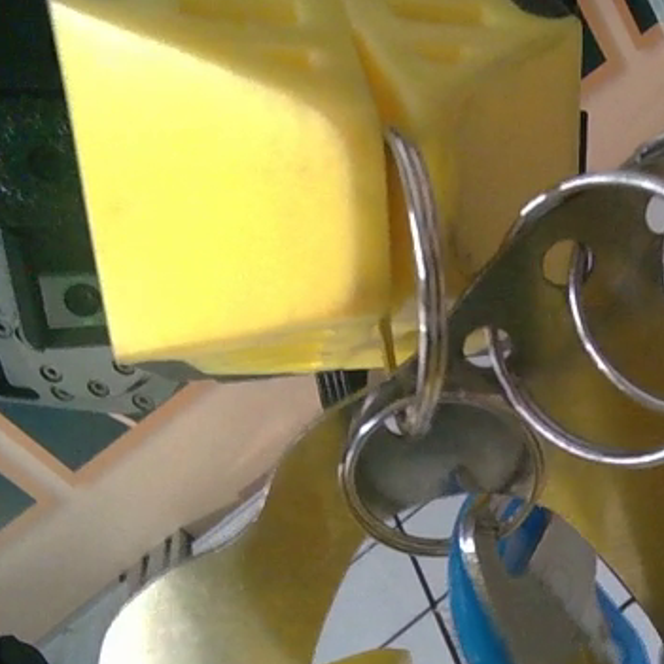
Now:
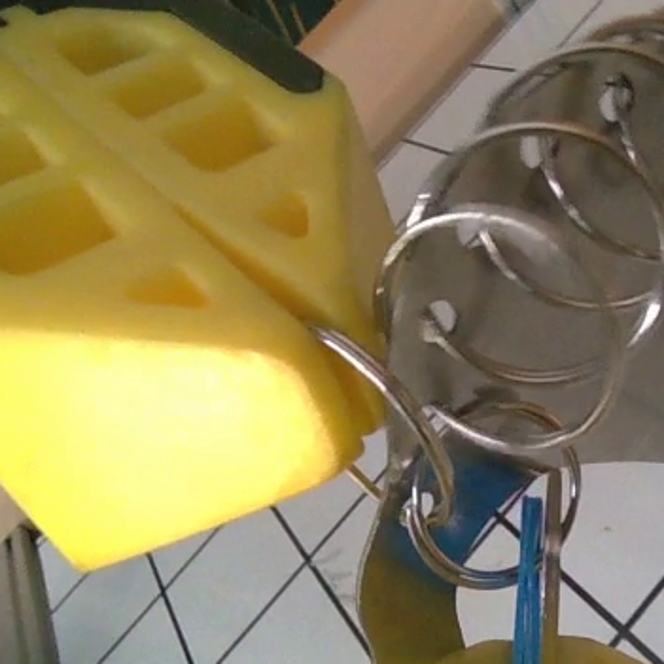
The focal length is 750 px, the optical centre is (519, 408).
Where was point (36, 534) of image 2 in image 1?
[192, 538]
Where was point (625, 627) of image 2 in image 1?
out of view
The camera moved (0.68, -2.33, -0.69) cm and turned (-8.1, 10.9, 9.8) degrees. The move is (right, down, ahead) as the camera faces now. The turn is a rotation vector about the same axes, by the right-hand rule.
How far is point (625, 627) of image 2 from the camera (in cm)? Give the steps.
In image 1: out of view, so can't triangulate
Estimated depth ≈ 33.2 cm
